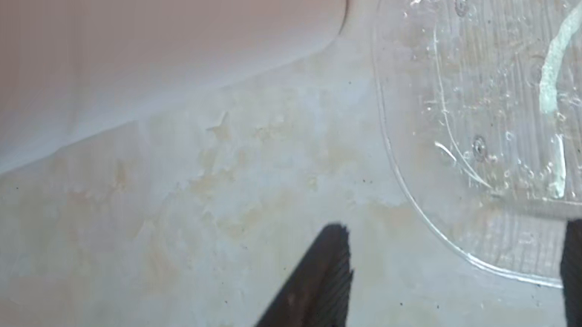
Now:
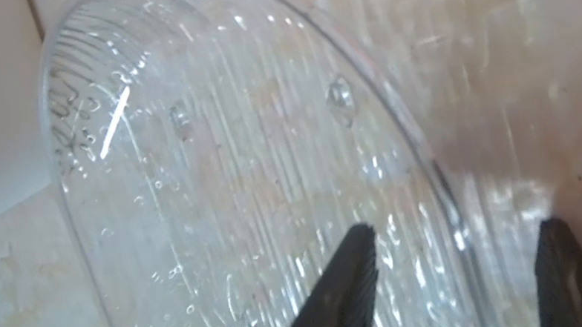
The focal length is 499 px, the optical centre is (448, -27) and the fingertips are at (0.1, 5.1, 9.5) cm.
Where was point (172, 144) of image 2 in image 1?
[446, 21]
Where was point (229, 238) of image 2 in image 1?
[479, 85]
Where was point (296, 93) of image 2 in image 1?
out of view
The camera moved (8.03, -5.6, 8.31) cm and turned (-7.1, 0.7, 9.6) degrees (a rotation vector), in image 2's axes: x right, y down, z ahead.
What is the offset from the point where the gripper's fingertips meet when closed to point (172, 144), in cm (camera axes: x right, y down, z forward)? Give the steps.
Same point in image 1: (446, 21)
Lens distortion: small
Without the rotation = (446, 21) rotated by (7.1, -0.7, -9.6) degrees = (443, -41)
Parallax in x = 443 - 172 = 271 px
Pixels from centre = 443 - 448 = -5 px
Depth = (focal length * move right - pixels from centre * move ahead) / parallax = (499 * 8.03 - (-5) * 8.31) / 271 = (4006.97 - (-41.55)) / 271 = 4048.52 / 271 = 14.9 cm
Right of the camera: about -8.3 cm
Down from the camera: about 4.8 cm
Offset = (right, down, depth) - fingertips = (-8.3, 4.8, 14.9) - (0.1, 5.1, 9.5) = (-8.4, -0.3, 5.4) cm
Between the fingers? no
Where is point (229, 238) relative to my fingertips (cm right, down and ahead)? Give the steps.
Same point in image 1: (479, 85)
Lens distortion: small
Without the rotation = (479, 85) rotated by (7.1, -0.7, -9.6) degrees = (485, 16)
Parallax in x = 485 - 229 = 256 px
Pixels from centre = 485 - 448 = 37 px
Depth = (focal length * move right - pixels from centre * move ahead) / parallax = (499 * 8.03 - 37 * 8.31) / 256 = (4006.97 - 307.47) / 256 = 3699.5 / 256 = 14.5 cm
Right of the camera: about -6.4 cm
Down from the camera: about 7.2 cm
Offset = (right, down, depth) - fingertips = (-6.4, 7.2, 14.5) - (0.1, 5.1, 9.5) = (-6.5, 2.1, 5.0) cm
Between the fingers? no
